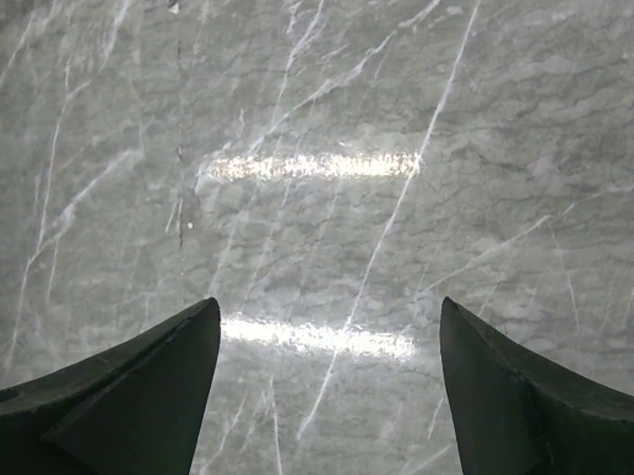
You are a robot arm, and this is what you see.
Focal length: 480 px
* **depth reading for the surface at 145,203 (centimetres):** 37.9
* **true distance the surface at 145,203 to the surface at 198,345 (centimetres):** 27.5
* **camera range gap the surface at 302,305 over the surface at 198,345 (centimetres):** 20.3
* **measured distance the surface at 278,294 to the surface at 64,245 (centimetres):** 20.3
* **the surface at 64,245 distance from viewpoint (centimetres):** 41.4
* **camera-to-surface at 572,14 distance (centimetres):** 26.1
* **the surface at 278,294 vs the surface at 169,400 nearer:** surface at 169,400
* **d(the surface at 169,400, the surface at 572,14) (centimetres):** 28.2
